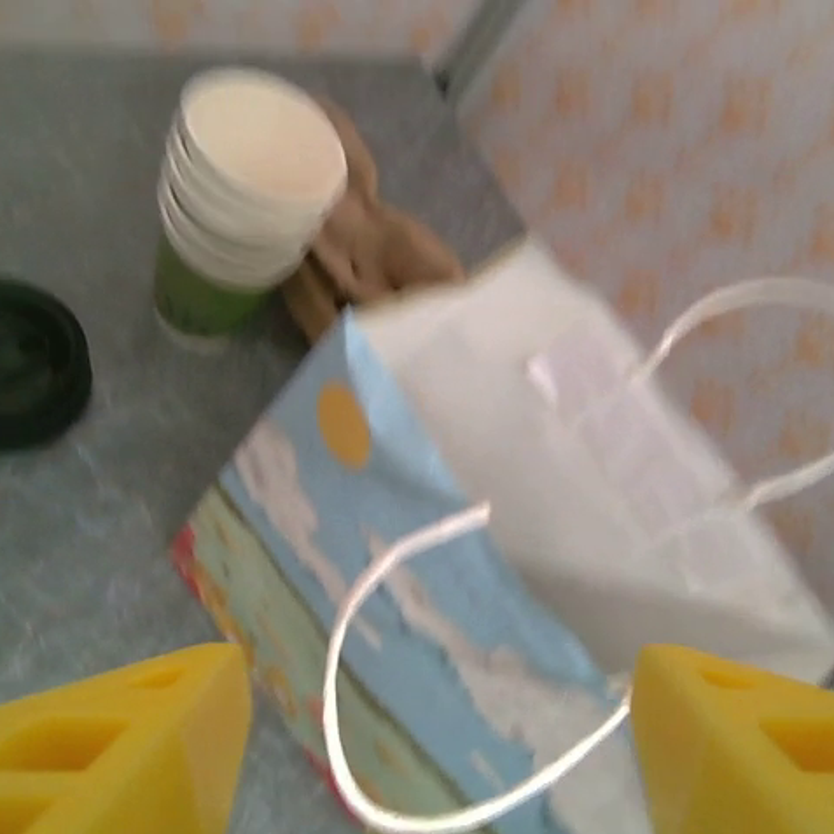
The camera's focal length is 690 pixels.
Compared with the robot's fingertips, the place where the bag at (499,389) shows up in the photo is higher.
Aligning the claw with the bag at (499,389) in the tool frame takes 28 millimetres right and 60 millimetres down.
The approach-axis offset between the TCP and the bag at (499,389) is 239 millimetres.
